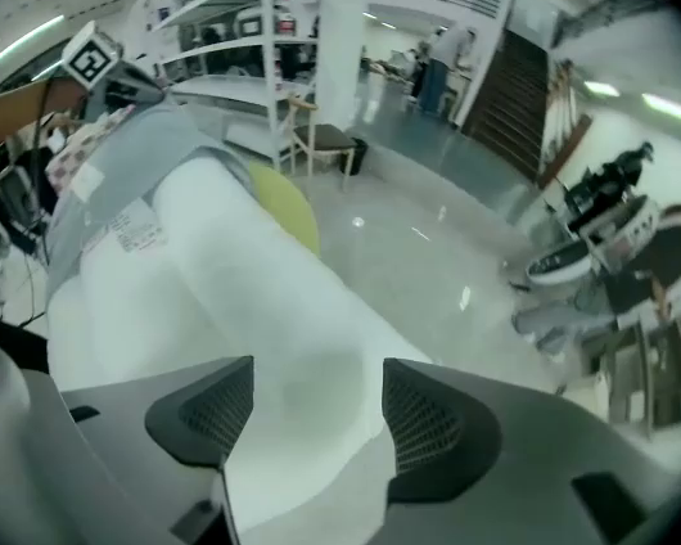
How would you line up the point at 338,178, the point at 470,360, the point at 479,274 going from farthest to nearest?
1. the point at 338,178
2. the point at 479,274
3. the point at 470,360

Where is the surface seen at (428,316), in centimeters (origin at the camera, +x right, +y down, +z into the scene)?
(53.7, 27.0, 113.8)

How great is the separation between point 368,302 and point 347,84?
5.553ft

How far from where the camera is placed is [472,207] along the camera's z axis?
1427 mm

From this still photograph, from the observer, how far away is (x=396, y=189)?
5.471 feet

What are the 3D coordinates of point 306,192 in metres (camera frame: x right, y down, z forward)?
(-0.266, -0.648, 1.465)

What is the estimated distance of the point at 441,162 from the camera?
62.04 inches

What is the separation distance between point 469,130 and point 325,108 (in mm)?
2366

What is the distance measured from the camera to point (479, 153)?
6.583ft

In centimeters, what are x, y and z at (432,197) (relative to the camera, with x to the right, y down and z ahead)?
(81.2, -64.1, 156.4)

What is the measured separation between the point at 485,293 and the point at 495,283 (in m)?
0.18

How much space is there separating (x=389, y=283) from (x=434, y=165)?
1.19m

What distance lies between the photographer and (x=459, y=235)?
1.53m

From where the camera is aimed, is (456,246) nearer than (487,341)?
No

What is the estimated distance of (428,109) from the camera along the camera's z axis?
103.89 inches

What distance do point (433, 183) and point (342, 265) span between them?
3.550ft

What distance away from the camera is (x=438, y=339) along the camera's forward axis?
1078 millimetres

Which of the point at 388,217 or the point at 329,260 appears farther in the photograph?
the point at 388,217

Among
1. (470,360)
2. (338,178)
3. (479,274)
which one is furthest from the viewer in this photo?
(338,178)

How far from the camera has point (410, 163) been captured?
147.2 centimetres

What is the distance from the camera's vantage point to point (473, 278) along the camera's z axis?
1.34 meters

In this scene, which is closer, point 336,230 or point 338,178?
point 336,230

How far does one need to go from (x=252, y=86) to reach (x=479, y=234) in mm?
2403
